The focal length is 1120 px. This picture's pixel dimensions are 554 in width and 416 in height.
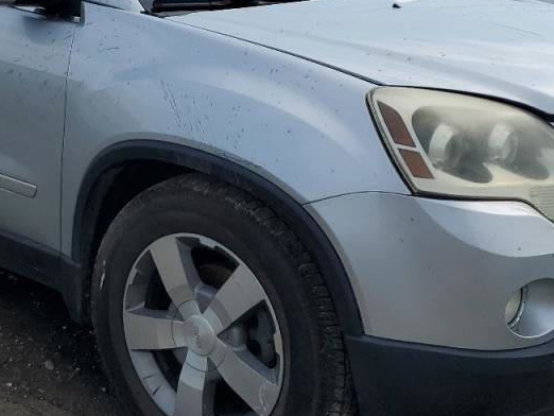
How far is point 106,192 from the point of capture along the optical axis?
3288 millimetres

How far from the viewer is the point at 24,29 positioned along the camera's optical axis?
3.42 metres

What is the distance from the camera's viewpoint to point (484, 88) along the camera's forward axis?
9.15 ft

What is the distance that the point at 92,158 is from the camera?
323 centimetres

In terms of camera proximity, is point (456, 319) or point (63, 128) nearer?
point (456, 319)

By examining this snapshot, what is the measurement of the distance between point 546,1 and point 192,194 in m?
1.58

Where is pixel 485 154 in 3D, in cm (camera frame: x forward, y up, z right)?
(273, 13, 50)

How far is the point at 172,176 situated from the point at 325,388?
0.77 m

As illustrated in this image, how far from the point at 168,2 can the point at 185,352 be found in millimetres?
1023

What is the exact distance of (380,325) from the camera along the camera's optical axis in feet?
8.95

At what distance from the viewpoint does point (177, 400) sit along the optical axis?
10.4 ft

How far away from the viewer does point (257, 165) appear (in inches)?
111

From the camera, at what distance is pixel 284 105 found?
2.83 metres

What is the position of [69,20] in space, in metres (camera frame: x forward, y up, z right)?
(3.33, 0.57, -0.63)

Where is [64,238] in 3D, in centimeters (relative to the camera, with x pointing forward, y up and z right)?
(344, -9, -66)

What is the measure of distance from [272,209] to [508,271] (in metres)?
0.60

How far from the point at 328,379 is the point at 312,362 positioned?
57 millimetres

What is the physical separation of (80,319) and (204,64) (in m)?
1.01

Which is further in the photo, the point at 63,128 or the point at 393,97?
the point at 63,128

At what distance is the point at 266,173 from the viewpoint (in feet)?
9.19
